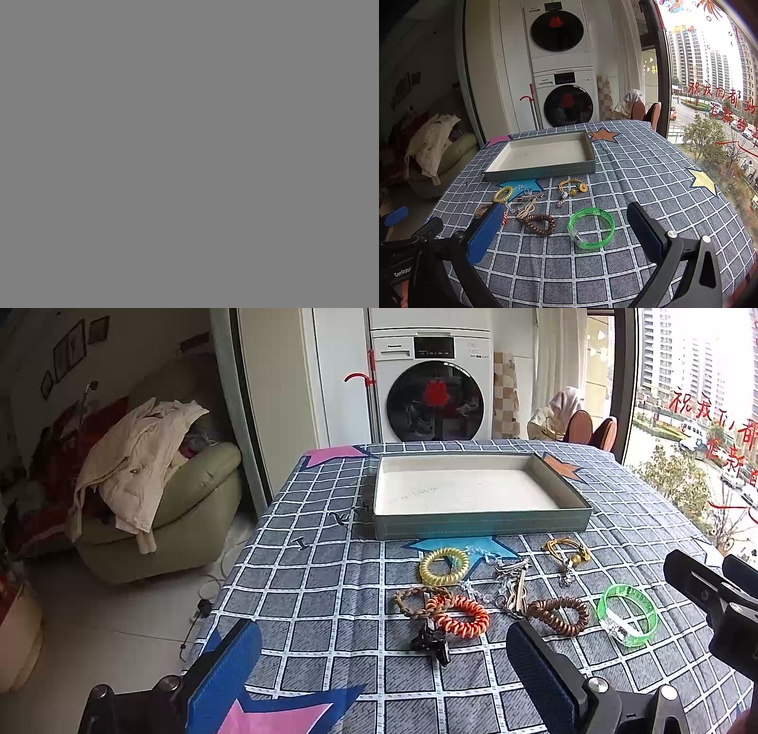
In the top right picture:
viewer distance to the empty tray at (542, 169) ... 336 mm
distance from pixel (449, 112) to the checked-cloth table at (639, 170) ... 1810 mm
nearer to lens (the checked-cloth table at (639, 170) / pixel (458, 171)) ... The checked-cloth table at (639, 170)
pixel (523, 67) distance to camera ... 1169 mm
